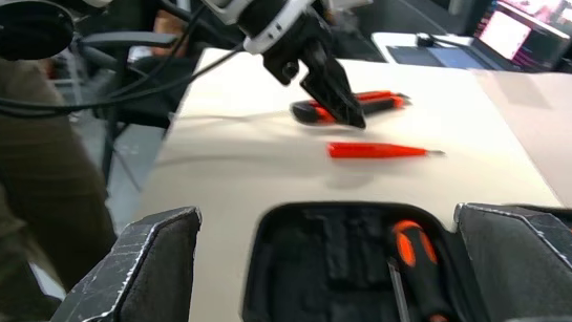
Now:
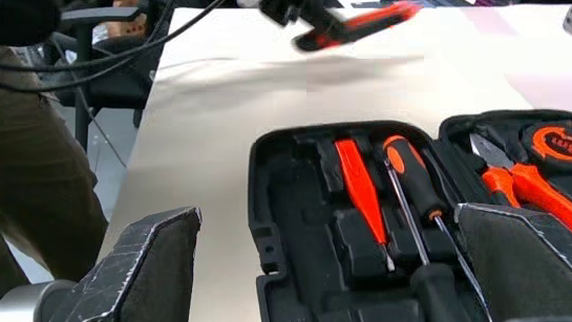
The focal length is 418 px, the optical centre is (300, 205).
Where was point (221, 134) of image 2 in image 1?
[233, 193]
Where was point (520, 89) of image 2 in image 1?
[546, 175]
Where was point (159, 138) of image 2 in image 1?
[169, 190]
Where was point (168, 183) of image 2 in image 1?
hidden
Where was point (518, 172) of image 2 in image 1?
hidden
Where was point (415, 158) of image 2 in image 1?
[426, 251]
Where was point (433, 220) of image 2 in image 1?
out of view
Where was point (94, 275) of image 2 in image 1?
on the gripper
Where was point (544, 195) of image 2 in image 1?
hidden
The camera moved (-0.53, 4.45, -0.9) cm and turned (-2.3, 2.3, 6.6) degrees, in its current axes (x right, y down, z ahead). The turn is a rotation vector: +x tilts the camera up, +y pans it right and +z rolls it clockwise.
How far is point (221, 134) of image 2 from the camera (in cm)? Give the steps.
In image 1: (233, 193)
Lens distortion: small
Corrected for the turn = (233, 193) rotated by (2.3, -2.3, -6.6) degrees = (214, 185)
Parallax in y = 185 - 134 = 51 px
Pixels from centre = 185 - 205 = -20 px
Depth = (focal length * move down - pixels from centre * move ahead) / parallax = (418 * 4.45 - (-20) * (-0.9)) / 51 = (1860.1 - 18) / 51 = 1842.1 / 51 = 36.1 cm
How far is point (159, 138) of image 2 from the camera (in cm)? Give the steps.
In image 1: (169, 190)
Lens distortion: small
Corrected for the turn = (169, 190) rotated by (2.3, -2.3, -6.6) degrees = (148, 189)
Parallax in y = 189 - 138 = 51 px
Pixels from centre = 189 - 205 = -16 px
Depth = (focal length * move down - pixels from centre * move ahead) / parallax = (418 * 4.45 - (-16) * (-0.9)) / 51 = (1860.1 - 14.4) / 51 = 1845.7 / 51 = 36.2 cm
